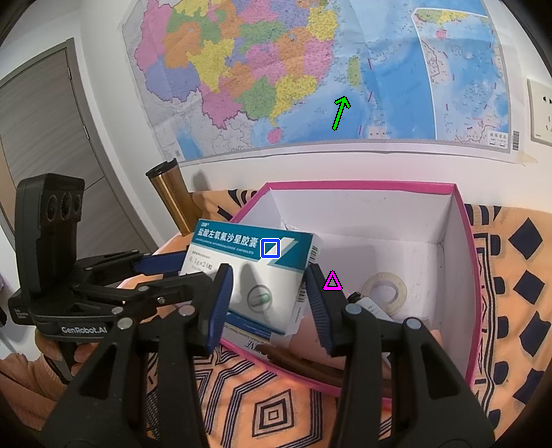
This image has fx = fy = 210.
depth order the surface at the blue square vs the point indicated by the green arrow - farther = point indicated by the green arrow
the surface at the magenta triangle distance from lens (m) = 0.28
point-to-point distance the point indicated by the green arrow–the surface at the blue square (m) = 0.25
